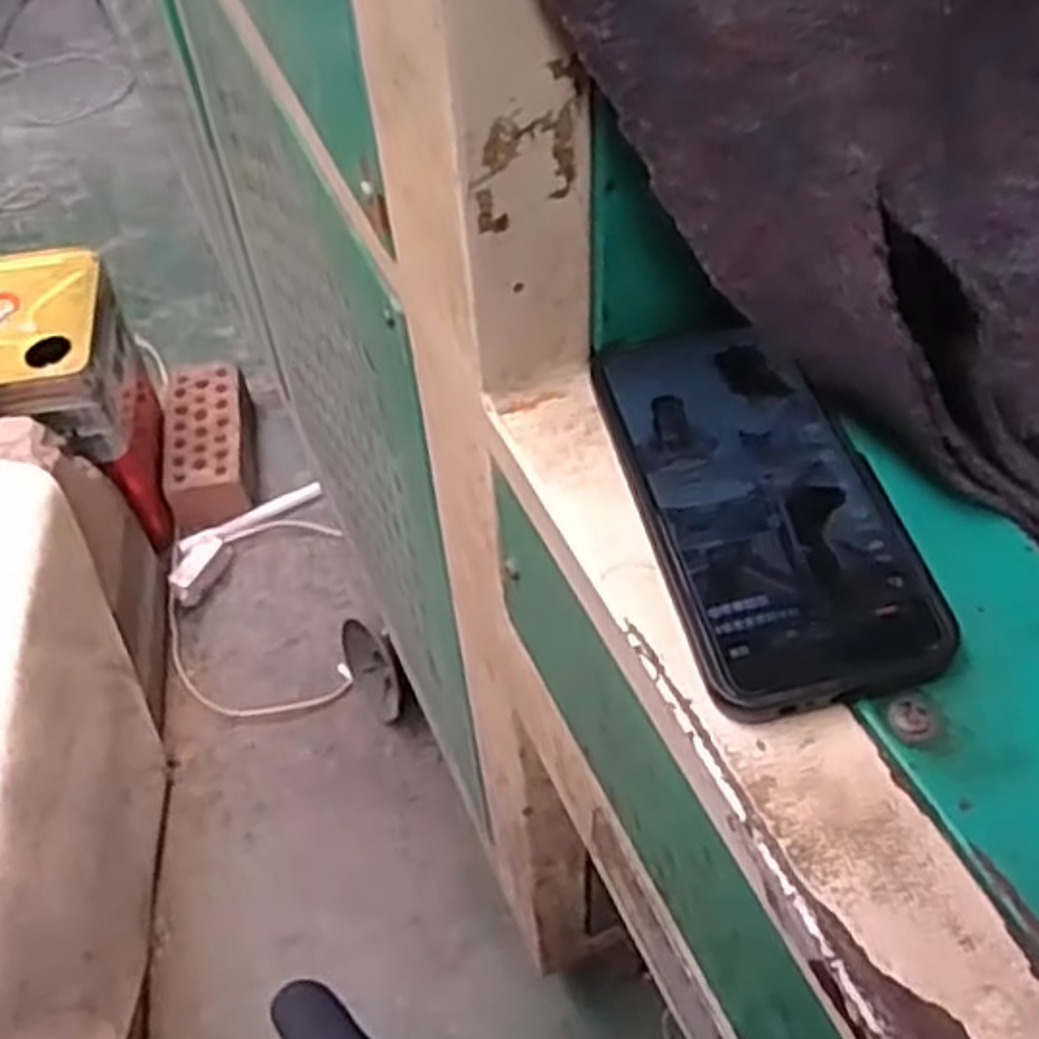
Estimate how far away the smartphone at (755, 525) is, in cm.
38.8
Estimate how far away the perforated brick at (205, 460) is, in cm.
160.9
